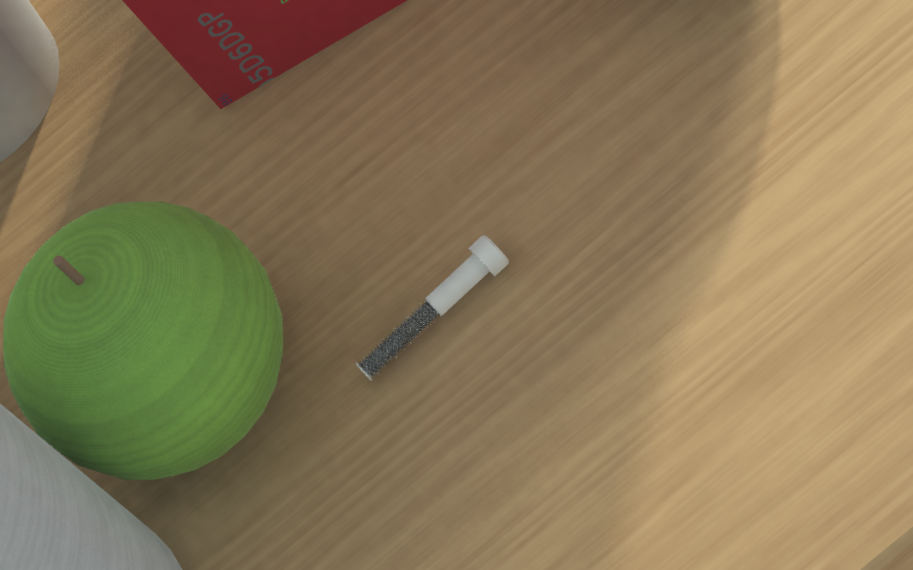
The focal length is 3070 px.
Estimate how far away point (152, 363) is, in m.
0.704
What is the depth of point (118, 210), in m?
0.725
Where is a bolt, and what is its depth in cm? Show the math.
Pixel: (438, 302)
Endpoints: (363, 371), (497, 247)
Size in the image = √((497 − 363)² + (371 − 247)²) = 183 px
Real size ≈ 4.4 cm
Depth = focal length × real size / size in the image = 3070 × 4.4 / 183 = 73.8 cm
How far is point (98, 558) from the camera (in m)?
0.684
